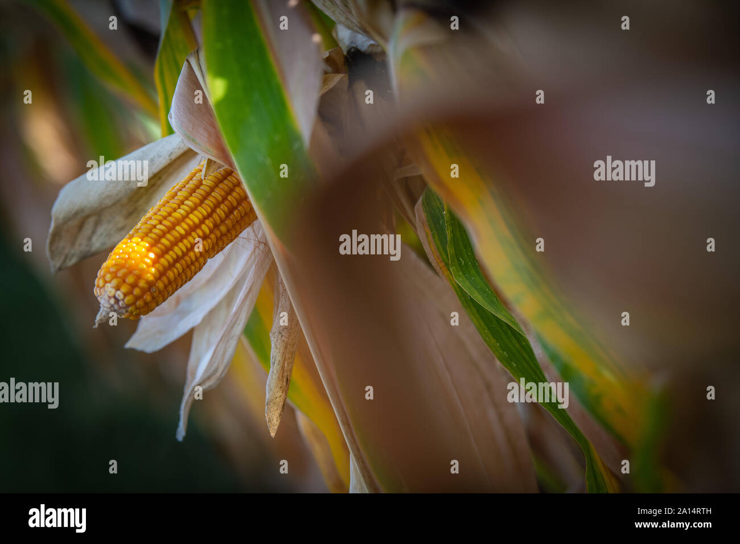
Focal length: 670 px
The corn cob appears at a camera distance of 481 mm.
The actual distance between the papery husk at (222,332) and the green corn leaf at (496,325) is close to 229 mm.
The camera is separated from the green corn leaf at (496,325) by 547 mm.
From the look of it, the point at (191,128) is 487 mm from the camera.
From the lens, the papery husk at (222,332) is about 568 mm away.
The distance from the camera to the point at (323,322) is 526 mm.
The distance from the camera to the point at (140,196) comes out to 550 mm.
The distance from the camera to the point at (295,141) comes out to 493 mm.
